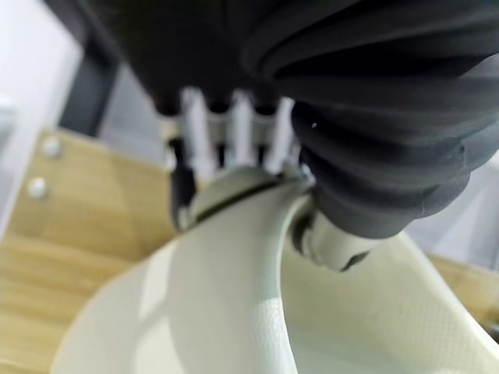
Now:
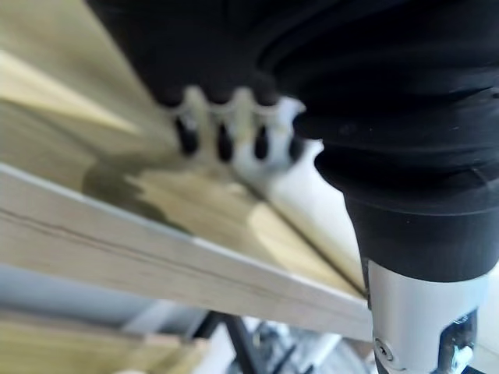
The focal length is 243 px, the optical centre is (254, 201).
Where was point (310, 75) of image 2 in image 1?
on the gripper
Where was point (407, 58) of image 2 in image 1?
on the gripper
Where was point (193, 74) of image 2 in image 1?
on the gripper
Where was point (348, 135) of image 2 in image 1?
on the gripper
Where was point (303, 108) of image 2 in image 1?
on the gripper
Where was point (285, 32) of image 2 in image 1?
on the gripper
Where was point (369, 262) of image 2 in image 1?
on the gripper
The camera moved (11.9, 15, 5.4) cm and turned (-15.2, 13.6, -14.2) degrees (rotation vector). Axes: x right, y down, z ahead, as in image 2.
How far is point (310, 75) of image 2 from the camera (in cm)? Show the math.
Match in image 1: it moves with the camera, so can't triangulate
Depth ≈ 6.6 cm
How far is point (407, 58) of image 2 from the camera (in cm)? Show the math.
Match in image 1: it moves with the camera, so can't triangulate
Depth ≈ 5.2 cm
